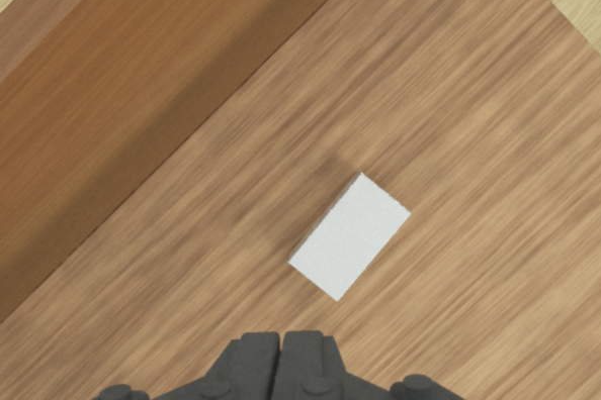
To face the spot at 454,5 head-on, the hand should translate 10.9 cm right and 15.2 cm up.
The gap from the gripper tips to the block located at 348,235 is around 25.4 cm.
The approach-axis offset between the TCP and the spot at 77,317 is 28.2 cm.
The approach depth from the fingertips to the spot at 454,5 is about 27.5 cm.
Relative to the jaws, the side-to-side position of the spot at 77,317 is 19.1 cm left.
